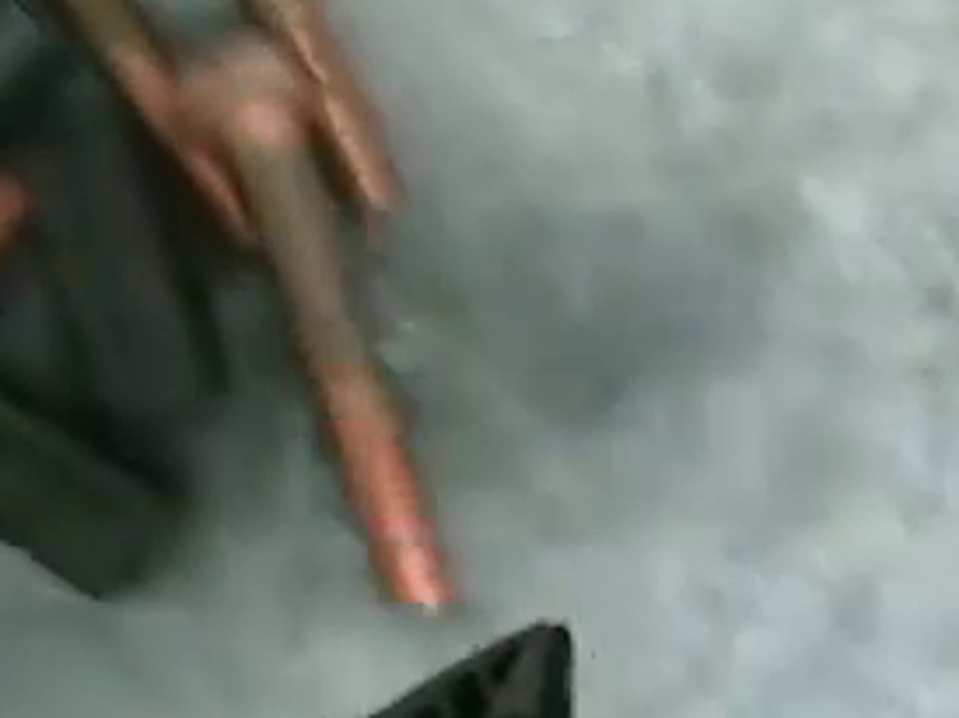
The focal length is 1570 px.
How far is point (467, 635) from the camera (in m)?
0.20
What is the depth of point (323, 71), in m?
0.21
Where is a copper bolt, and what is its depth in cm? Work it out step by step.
Location: (246, 96)
Opposite edges: (227, 47), (453, 598)
Span in the image = sqrt((453 - 227)**2 + (598 - 47)**2) = 596 px
Actual span ~ 7.7 cm
Distance = focal length * actual span / span in the image = 1570 * 7.7 / 596 = 20.3 cm
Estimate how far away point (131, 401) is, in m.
0.20
